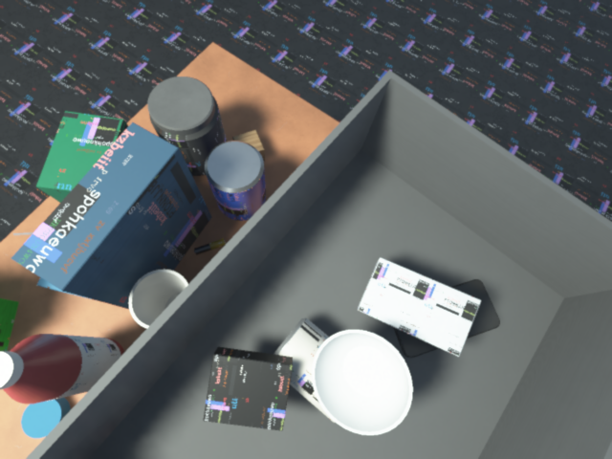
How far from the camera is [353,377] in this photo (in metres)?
0.413

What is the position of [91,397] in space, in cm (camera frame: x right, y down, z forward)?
(-18.3, 14.3, 31.0)

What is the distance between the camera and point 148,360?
14.70 inches

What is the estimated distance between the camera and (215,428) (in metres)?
0.457

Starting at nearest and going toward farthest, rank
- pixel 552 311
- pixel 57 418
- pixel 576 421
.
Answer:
1. pixel 576 421
2. pixel 57 418
3. pixel 552 311

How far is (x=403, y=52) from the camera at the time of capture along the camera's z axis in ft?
5.403

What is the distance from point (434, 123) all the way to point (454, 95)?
1323 millimetres

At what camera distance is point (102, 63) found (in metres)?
1.503

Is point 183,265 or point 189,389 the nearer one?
point 189,389

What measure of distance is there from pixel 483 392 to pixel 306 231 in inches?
12.97

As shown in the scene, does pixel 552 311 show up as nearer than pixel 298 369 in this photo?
No

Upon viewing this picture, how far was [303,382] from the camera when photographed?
16.59 inches

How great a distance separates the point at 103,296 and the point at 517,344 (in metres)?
0.540

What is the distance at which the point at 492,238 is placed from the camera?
1.805ft

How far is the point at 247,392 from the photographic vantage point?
393mm

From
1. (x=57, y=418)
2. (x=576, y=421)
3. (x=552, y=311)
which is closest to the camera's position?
(x=576, y=421)

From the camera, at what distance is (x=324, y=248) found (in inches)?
21.35

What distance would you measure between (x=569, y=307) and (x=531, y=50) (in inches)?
65.83

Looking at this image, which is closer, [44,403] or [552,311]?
[44,403]

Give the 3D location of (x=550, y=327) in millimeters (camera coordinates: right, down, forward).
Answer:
(354, 142, 527)

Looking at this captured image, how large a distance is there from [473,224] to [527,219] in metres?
0.088

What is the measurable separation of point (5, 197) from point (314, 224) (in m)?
1.316

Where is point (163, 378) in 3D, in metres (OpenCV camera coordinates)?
(-0.184, 0.192, 0.470)
